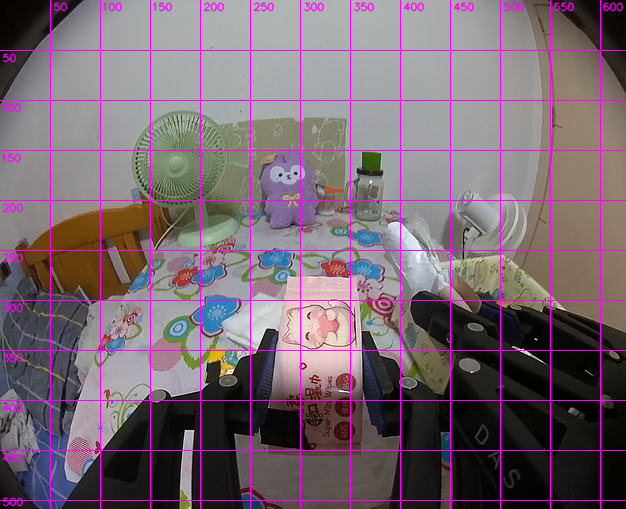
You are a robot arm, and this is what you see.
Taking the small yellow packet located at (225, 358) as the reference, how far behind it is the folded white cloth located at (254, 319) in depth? Approx. 49 millimetres.
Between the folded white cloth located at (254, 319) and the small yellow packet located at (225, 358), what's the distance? Approx. 67 millimetres.
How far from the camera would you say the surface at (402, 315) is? Approx. 288 millimetres.
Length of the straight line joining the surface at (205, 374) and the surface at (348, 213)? Approx. 567 millimetres.
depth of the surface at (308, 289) Approx. 126 millimetres.
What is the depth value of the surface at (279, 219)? Approx. 586 millimetres.
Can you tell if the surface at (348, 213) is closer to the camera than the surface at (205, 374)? No.
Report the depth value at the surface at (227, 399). Approx. 67 millimetres.
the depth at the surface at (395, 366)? Approx. 86 millimetres.
